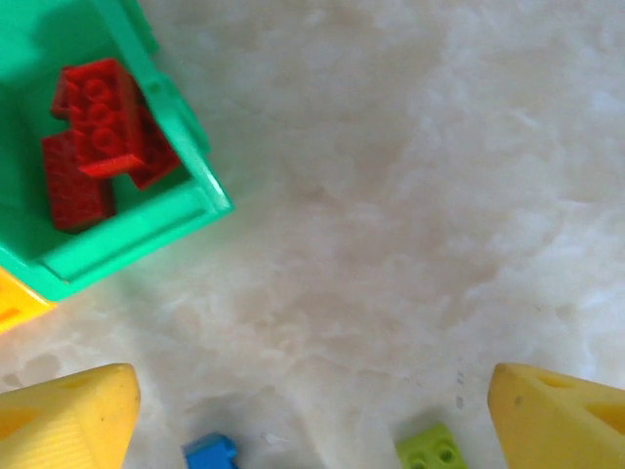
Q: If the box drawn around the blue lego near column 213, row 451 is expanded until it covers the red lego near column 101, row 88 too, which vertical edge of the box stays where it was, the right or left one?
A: Right
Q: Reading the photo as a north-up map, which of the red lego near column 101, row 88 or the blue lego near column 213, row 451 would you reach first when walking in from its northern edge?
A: The red lego
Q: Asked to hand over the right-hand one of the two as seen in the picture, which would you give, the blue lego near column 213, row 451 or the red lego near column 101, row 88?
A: The blue lego
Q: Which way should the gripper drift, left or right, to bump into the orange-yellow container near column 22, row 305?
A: Left
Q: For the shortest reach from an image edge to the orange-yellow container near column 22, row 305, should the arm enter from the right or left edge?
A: Left
